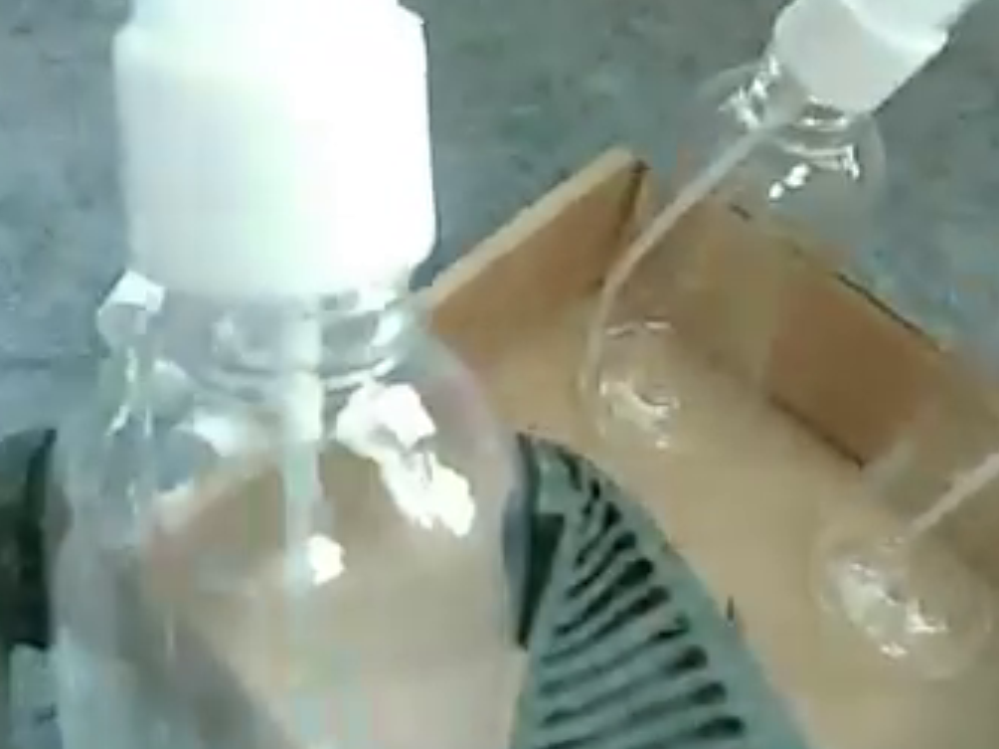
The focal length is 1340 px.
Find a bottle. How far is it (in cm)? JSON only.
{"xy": [782, 147], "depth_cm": 23.6}
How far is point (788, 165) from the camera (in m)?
0.238
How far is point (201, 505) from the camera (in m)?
0.096
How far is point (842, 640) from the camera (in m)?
0.276
